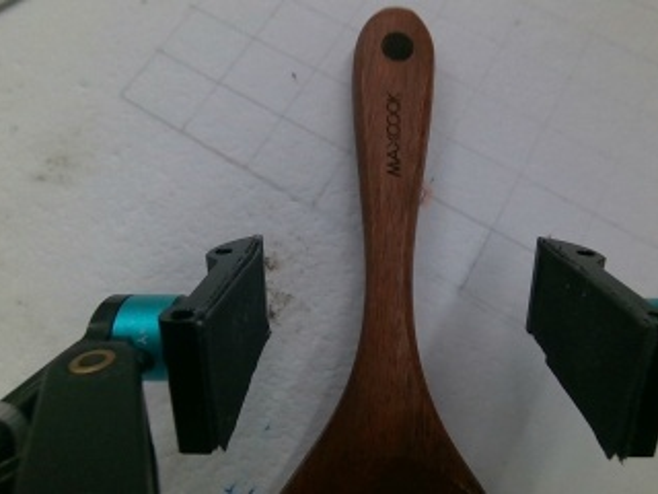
Q1. Depth to the surface at (194,285), please.
A1. Roughly 12.5 cm.

Q2. Find the depth of the dark brown wooden spoon at (393,256).
A2. Roughly 9.7 cm.

Q3. How much is the distance from the surface at (23,118) to the dark brown wooden spoon at (393,256)?
A3. Roughly 12.4 cm.

Q4. Does the surface at (274,457) appear deeper in the image than the surface at (340,159)?
A4. No.

Q5. Depth to the surface at (23,118), please.
A5. Roughly 14.2 cm.

Q6. Tell me if the surface at (212,355) is nearer to the camera than 8.8 cm.
A6. Yes.

Q7. Distance between the surface at (194,285) and the surface at (274,457) please
A7. Roughly 5.0 cm.

